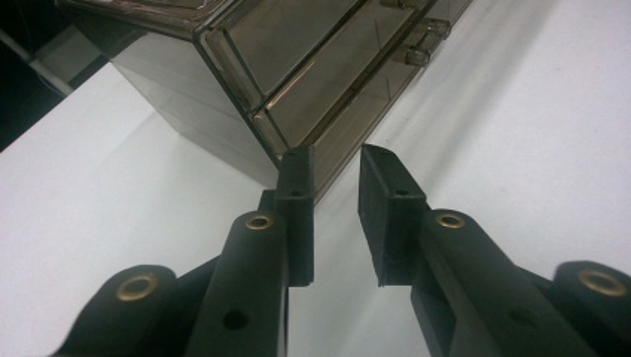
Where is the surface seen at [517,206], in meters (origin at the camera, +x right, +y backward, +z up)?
(0.088, -0.141, -0.012)

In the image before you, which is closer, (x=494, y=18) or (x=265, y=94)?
(x=265, y=94)

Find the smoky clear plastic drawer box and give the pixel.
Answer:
(298, 82)

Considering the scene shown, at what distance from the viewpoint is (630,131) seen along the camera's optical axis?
0.471 ft

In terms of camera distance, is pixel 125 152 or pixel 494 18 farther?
pixel 125 152

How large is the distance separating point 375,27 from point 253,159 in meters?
0.08

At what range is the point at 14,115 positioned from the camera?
1395 mm

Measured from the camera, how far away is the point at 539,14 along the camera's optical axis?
0.20 metres

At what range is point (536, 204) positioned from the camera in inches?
5.46

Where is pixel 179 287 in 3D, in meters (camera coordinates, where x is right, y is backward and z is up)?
(-0.027, -0.064, -0.022)

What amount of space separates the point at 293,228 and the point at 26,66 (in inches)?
70.08

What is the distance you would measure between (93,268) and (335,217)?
151 millimetres

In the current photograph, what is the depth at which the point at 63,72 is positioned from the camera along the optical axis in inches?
54.42

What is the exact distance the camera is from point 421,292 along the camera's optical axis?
0.247ft

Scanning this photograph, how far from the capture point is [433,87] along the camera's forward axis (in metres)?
0.19

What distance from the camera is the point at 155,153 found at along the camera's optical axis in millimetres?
235

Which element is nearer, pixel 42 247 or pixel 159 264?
pixel 159 264

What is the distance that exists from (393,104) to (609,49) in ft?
0.37
